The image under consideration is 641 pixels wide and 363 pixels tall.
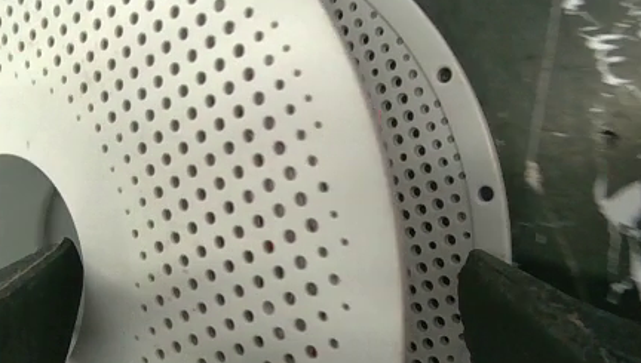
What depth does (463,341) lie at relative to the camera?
157mm

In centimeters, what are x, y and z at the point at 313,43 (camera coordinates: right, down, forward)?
(-0.1, -2.2, 10.5)

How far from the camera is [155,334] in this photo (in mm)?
127

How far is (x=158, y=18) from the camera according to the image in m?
0.120

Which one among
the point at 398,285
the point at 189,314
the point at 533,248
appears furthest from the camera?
the point at 533,248

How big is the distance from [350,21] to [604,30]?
0.197 feet

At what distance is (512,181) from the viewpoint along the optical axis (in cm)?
15.2

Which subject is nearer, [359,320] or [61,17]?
[359,320]

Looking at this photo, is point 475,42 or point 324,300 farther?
point 475,42

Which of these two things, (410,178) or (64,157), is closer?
(64,157)

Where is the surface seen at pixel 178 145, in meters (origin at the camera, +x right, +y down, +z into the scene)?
(-0.027, -0.007, 0.120)

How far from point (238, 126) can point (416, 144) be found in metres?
0.062

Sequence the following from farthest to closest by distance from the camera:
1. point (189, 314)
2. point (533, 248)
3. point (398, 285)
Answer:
point (533, 248), point (189, 314), point (398, 285)

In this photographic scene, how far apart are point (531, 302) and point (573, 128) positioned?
50 mm

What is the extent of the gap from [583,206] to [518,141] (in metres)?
0.020

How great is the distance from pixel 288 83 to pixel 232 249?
0.032 metres

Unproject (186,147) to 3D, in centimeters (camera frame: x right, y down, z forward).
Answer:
(-2.6, -0.6, 12.1)

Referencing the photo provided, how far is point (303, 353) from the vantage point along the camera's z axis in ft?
0.361

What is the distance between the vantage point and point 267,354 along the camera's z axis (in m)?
0.114

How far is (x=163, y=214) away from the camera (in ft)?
0.406

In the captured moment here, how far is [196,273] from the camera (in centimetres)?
12.0

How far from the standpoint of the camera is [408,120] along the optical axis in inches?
6.40

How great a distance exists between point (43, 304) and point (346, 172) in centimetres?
6.9
